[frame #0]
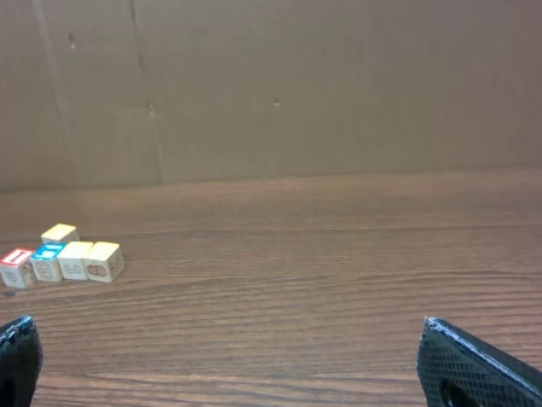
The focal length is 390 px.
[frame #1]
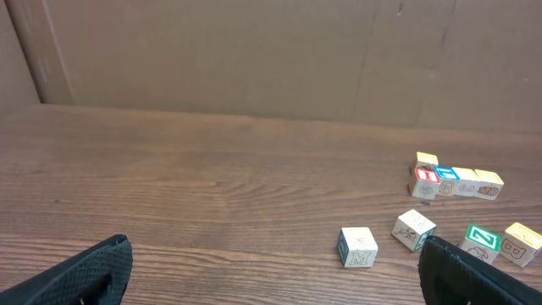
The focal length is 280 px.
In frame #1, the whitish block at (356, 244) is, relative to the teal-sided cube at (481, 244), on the left.
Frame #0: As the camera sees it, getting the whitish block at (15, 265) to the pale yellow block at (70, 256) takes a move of 5.7 centimeters right, 0.8 centimeters up and 0.6 centimeters forward.
